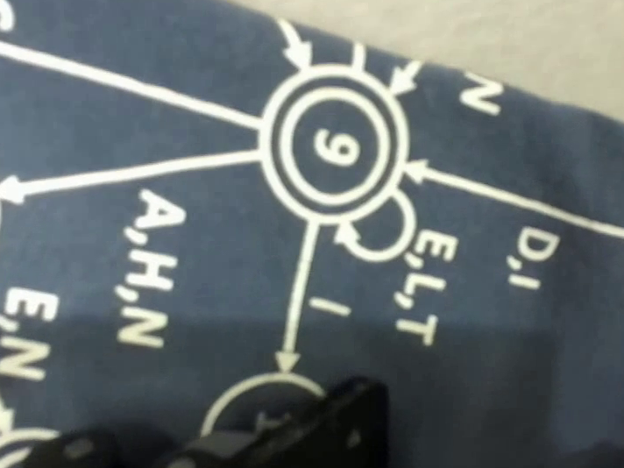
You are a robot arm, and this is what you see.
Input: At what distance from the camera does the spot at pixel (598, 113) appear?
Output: around 0.126 meters
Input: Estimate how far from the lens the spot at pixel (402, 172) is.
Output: around 0.123 meters
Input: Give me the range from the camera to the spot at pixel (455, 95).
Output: around 0.121 meters
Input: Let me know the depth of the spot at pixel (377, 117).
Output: around 0.120 meters
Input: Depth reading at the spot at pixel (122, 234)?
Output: around 0.118 meters
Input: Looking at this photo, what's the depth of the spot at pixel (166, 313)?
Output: around 0.122 meters
